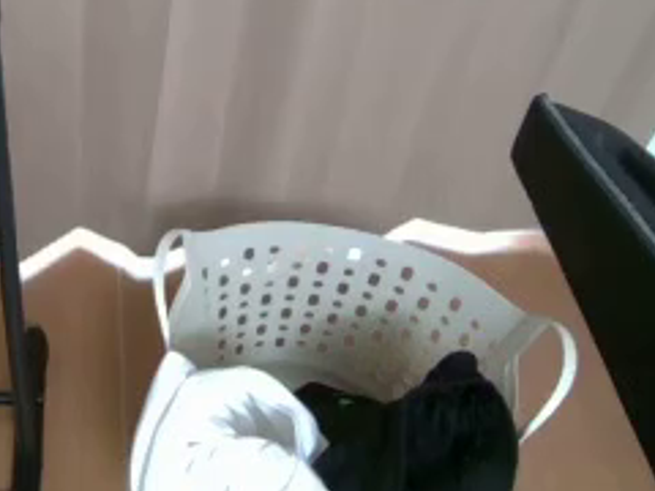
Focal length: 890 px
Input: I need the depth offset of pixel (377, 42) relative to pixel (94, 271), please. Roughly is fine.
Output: -0.2 meters.
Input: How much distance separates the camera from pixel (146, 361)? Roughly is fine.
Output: 1.4 meters.
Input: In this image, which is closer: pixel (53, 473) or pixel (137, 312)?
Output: Pixel (53, 473).
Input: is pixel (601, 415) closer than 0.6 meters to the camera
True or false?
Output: False.
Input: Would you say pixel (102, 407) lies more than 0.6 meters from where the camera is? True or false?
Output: True.
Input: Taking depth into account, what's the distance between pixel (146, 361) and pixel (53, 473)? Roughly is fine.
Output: 0.2 meters.
